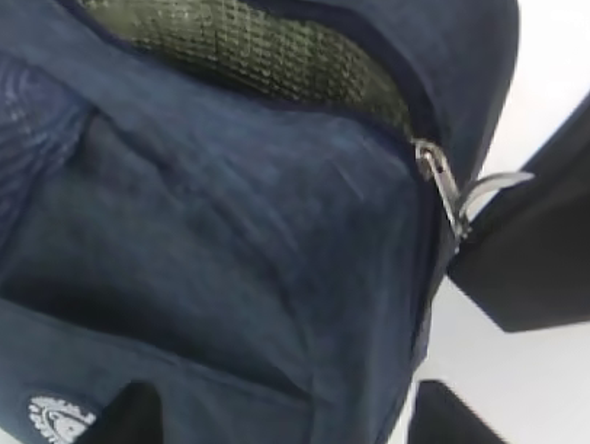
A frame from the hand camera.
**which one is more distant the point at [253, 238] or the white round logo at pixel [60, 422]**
white round logo at pixel [60, 422]

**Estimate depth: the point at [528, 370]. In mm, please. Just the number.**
287

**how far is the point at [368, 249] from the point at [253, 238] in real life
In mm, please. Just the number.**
27

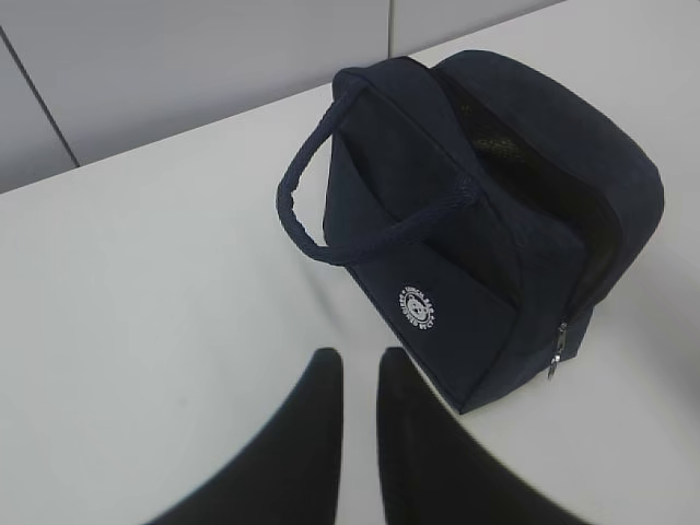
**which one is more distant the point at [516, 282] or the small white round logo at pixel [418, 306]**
small white round logo at pixel [418, 306]

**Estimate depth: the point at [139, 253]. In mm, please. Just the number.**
514

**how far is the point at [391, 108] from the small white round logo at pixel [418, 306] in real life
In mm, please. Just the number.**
138

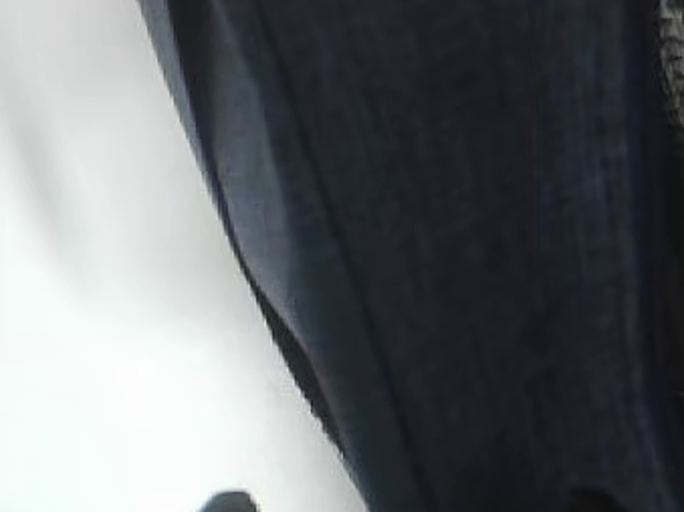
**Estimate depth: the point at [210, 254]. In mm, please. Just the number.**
318

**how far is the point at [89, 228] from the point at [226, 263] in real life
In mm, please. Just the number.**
43

